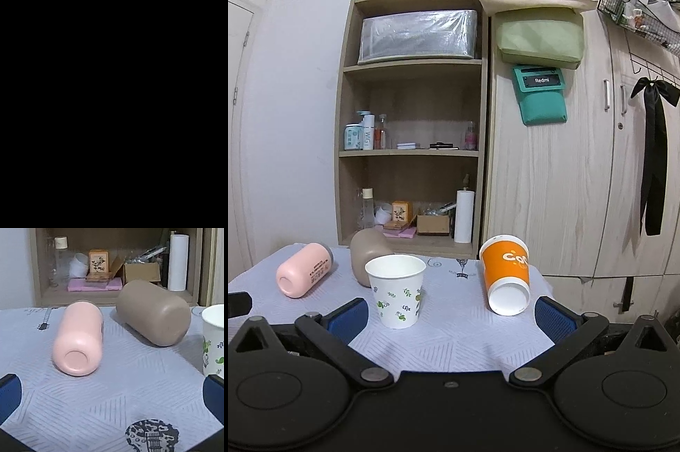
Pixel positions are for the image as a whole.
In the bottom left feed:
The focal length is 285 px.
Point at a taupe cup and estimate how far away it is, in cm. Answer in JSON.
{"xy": [154, 312], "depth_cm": 38.5}
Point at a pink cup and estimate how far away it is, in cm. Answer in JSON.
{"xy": [78, 342], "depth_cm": 32.4}
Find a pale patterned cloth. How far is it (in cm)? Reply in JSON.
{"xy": [105, 410], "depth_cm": 28.5}
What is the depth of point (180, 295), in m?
0.886
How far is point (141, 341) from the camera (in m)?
0.428
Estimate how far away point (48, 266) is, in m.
0.939
